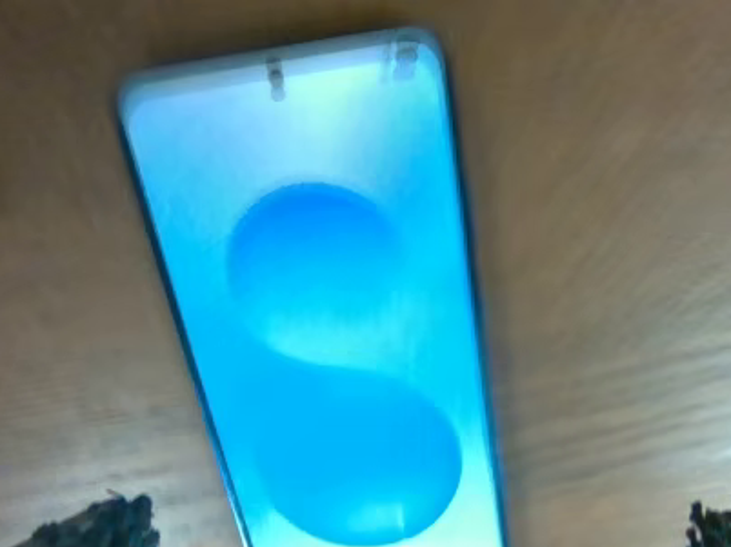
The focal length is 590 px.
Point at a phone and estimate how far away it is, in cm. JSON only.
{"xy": [291, 139], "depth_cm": 13.4}
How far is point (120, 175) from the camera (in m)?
0.145
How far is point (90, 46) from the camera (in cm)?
13.6
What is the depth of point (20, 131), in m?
0.142
